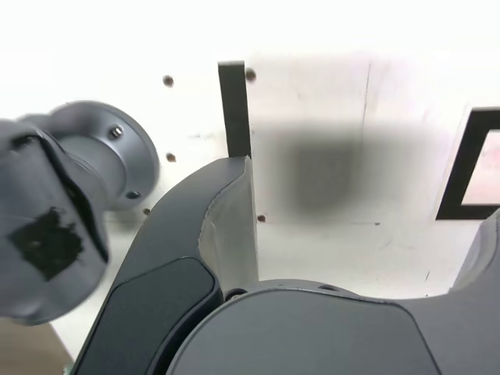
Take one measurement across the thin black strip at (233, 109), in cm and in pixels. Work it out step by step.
True size ≈ 1.9 cm
Edge pixels: (223, 110), (246, 109)
Size in pixels = √((246 − 223)² + (110 − 109)²) = 23 px
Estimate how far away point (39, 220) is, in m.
0.17
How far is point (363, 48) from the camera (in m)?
0.21
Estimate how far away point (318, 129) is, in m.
0.25
